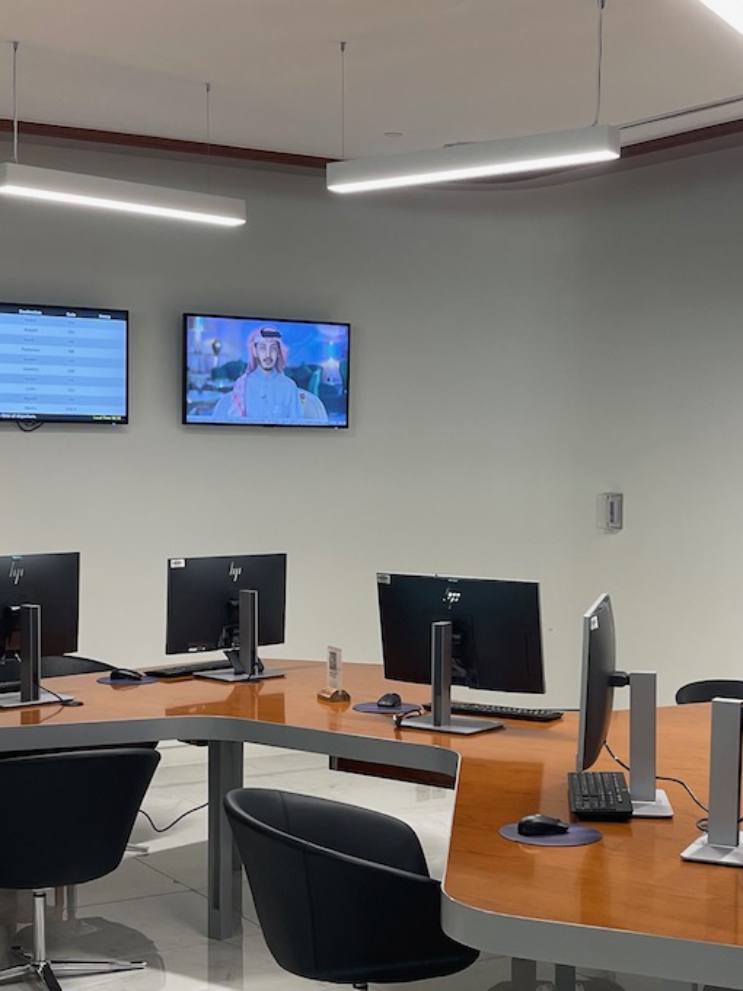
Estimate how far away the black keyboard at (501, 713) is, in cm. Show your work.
Edges: (452, 708), (562, 717)
Actual span: about 36.8 cm
Span in the image = sqrt((562 - 452)^2 + (717 - 708)^2) = 110 px
Focal length: about 1480 px
Depth = focal length * actual span / span in the image = 1480 * 36.8 / 110 = 495.1 cm
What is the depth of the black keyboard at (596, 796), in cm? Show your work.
Edges: (567, 796), (631, 796)
Actual span: about 15.8 cm
Span in the image = 631 - 567 = 64 px
Depth = focal length * actual span / span in the image = 1480 * 15.8 / 64 = 365.4 cm
